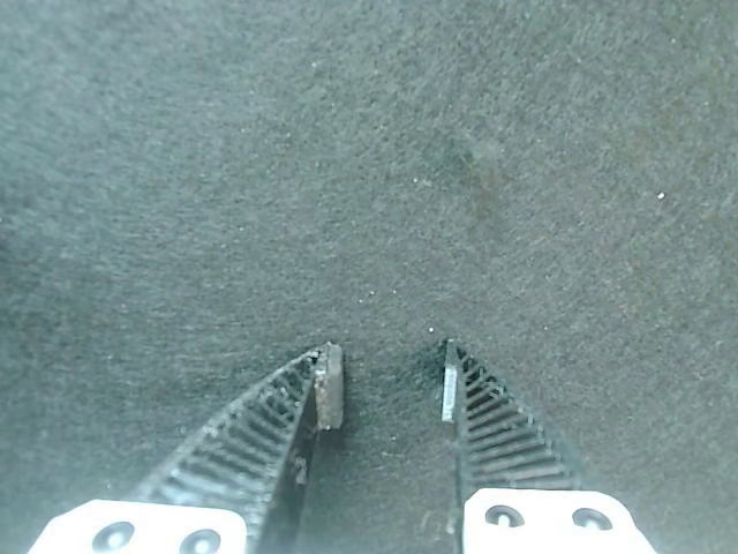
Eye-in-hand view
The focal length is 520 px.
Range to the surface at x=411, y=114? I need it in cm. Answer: 14.1
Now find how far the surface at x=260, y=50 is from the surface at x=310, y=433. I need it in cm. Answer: 9.6
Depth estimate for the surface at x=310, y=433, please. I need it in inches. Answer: 4.7
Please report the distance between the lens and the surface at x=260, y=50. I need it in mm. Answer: 135
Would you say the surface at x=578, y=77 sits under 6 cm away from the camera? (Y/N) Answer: N
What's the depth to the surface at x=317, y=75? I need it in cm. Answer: 13.7
